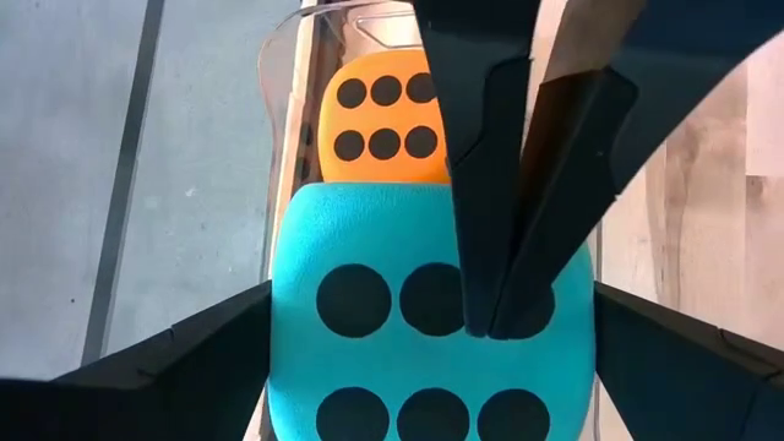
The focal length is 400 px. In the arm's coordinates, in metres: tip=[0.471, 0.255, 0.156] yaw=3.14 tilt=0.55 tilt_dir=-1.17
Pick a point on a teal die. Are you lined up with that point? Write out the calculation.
Teal die: pixel (366, 355)
Where the gripper would land: (432, 293)
Offset right in the picture ≈ -0.013 m
Offset up in the picture ≈ -0.014 m
Picture right, in the arm's axes = (cos(yaw), sin(yaw)) = (cos(3.14), sin(3.14)) = (-1.000, 0.002)
Picture up, in the arm's axes = (-sin(yaw), cos(yaw)) = (-0.002, -1.000)
Move = offset right × picture right + offset up × picture up = -0.013 × (-1.000, 0.002) + (-0.014) × (-0.002, -1.000) = (0.013, 0.014) m
Target = tip + move = (0.471, 0.255) + (0.013, 0.014) = (0.484, 0.269) m
Length of the move = √(0.013² + 0.014²) = 0.019 m
Lined up (within 0.02 m)? 0.019 < 0.02, so yes
